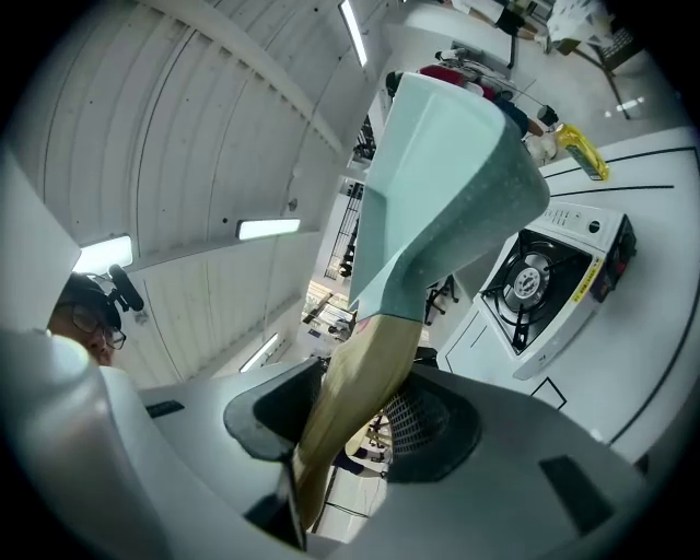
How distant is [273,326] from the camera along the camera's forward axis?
3533 millimetres

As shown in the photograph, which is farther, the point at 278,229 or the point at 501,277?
the point at 278,229

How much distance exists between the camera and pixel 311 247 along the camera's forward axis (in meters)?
4.05

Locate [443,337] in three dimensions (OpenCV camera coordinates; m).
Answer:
(1.174, 0.734, 1.854)

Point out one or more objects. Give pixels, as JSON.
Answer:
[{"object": "pan", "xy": [450, 187]}, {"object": "stove", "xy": [543, 280]}, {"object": "handle", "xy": [357, 405]}]

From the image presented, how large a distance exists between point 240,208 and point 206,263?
0.75 m

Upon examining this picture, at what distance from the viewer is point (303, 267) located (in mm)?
4201

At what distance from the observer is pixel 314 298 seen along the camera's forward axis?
4902 millimetres

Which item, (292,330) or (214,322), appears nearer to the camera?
(214,322)

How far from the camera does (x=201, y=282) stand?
1531mm

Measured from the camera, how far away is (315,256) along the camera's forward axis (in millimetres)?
4098

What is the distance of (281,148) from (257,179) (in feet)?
1.89

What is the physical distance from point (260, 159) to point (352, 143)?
2.64 m

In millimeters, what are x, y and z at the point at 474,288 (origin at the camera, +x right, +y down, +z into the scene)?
(625, 46, 719)

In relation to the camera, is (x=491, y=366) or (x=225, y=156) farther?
(x=225, y=156)

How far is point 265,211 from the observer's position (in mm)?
2119

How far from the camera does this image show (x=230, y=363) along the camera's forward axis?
7.566 feet

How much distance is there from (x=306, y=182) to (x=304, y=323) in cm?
360.5
